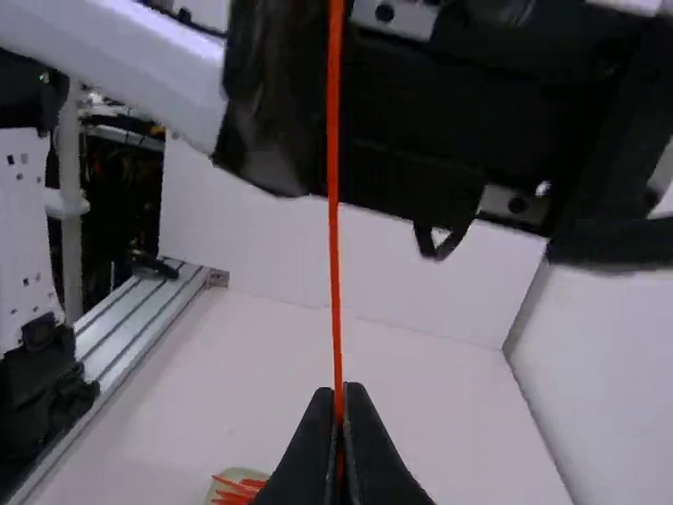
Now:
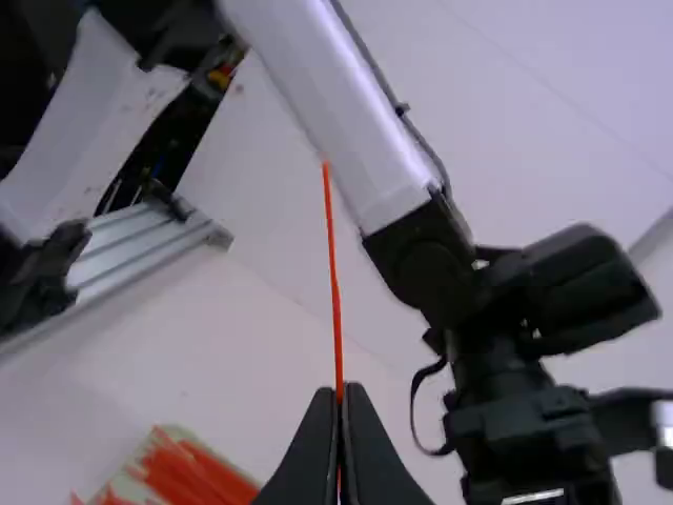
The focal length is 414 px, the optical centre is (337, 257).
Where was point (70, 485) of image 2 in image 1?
out of view
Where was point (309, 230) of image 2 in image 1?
[294, 238]
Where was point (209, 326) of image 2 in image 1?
[235, 364]
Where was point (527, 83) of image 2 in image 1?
hidden
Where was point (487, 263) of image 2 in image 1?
moved
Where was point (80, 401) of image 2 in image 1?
[138, 479]
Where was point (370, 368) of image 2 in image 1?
[402, 342]
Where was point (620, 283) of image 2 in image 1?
moved
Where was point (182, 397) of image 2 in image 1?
[231, 439]
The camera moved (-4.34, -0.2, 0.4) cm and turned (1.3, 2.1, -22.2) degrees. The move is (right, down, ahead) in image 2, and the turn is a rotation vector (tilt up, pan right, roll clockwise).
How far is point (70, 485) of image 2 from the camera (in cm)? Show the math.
Match in image 1: out of view, so can't triangulate
Depth ~ 38.4 cm
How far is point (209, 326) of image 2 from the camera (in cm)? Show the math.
Match in image 1: (235, 364)
Lens distortion: small
With the camera's turn undone = (235, 364) rotated by (-1.3, -2.1, 22.2) degrees = (183, 325)
Disparity in x = 183 - 209 = -26 px
Pixels from centre = 183 - 337 = -154 px
Depth = (focal length * move right - pixels from centre * move ahead) / disparity = (414 * (-4.34) - (-154) * 0.4) / (-26) = (-1796.76 - (-61.6)) / (-26) = -1735.16 / (-26) = 66.7 cm
